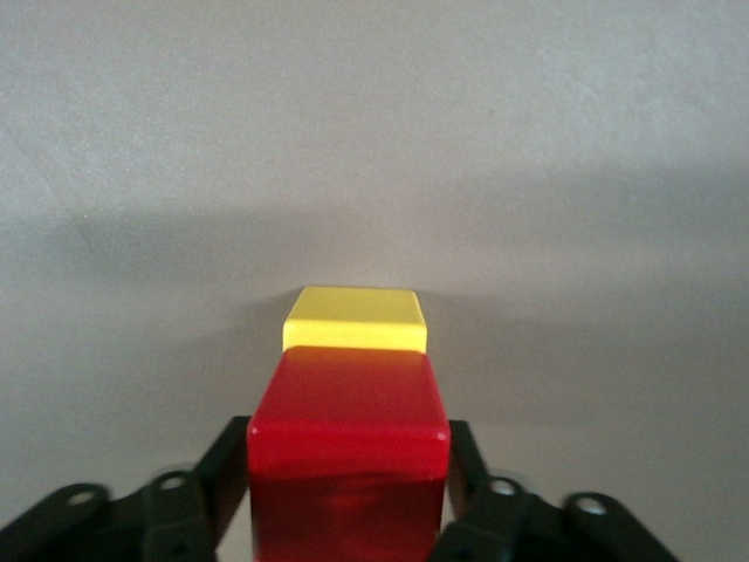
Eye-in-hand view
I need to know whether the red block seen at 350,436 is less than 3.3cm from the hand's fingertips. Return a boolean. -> false
